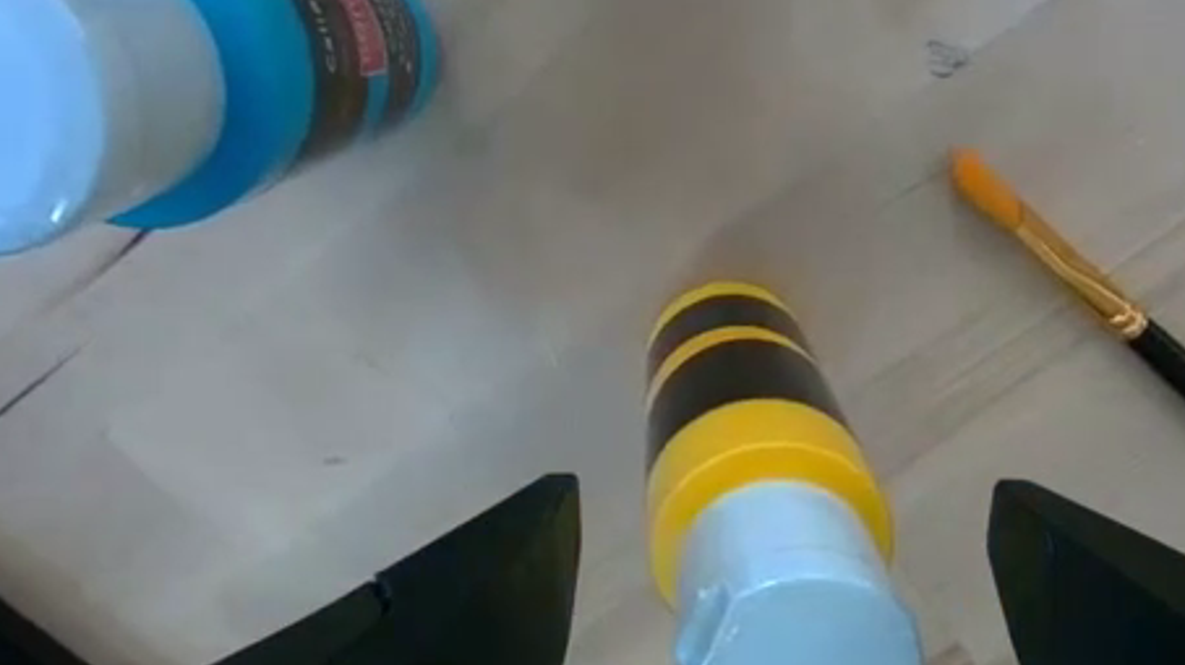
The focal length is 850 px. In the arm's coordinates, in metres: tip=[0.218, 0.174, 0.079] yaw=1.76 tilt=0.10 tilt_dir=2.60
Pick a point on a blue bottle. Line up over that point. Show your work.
Blue bottle: pixel (121, 66)
Spot straight below the gripper: (791, 532)
Error right in the image ≈ -0.061 m
Error up in the image ≈ 0.054 m
Image right, in the arm's axes = (cos(yaw), sin(yaw)) = (cos(1.76), sin(1.76)) = (-0.188, 0.982)
Image up, in the arm's axes = (-sin(yaw), cos(yaw)) = (-0.982, -0.188)
Move = error right · image right + error up · image up = -0.061 · (-0.188, 0.982) + 0.054 · (-0.982, -0.188) = (-0.042, -0.070) m
New position = tip + move = (0.218, 0.174) + (-0.042, -0.070) = (0.176, 0.104) m
Distance to move = √((-0.042)² + (-0.070)²) = 0.082 m
Already lined up (within 0.02 m)? 0.082 ≥ 0.02, so no
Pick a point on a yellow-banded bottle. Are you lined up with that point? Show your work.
Yellow-banded bottle: pixel (760, 522)
Spot straight below the gripper: (791, 532)
Error right in the image ≈ -0.006 m
Error up in the image ≈ 0.006 m
Image right, in the arm's axes = (cos(yaw), sin(yaw)) = (cos(1.76), sin(1.76)) = (-0.188, 0.982)
Image up, in the arm's axes = (-sin(yaw), cos(yaw)) = (-0.982, -0.188)
Move = error right · image right + error up · image up = -0.006 · (-0.188, 0.982) + 0.006 · (-0.982, -0.188) = (-0.005, -0.007) m
New position = tip + move = (0.218, 0.174) + (-0.005, -0.007) = (0.213, 0.167) m
Distance to move = √((-0.005)² + (-0.007)²) = 0.009 m
Lined up (within 0.02 m)? 0.009 < 0.02, so yes
